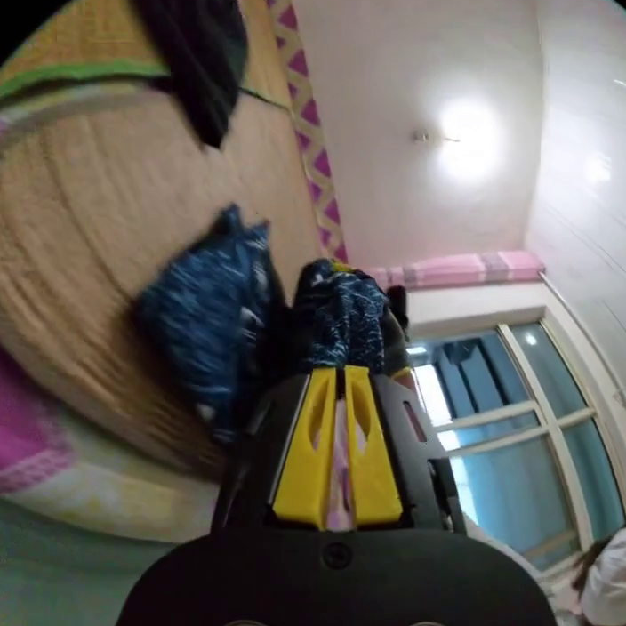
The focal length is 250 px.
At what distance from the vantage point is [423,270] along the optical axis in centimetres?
215.3

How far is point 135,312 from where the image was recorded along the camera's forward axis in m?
0.166

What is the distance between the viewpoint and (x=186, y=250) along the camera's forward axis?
9.88 inches

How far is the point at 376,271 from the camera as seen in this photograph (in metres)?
2.188

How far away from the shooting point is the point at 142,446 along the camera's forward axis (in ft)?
0.441

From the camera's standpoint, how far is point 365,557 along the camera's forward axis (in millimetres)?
35

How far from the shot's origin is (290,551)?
39 mm
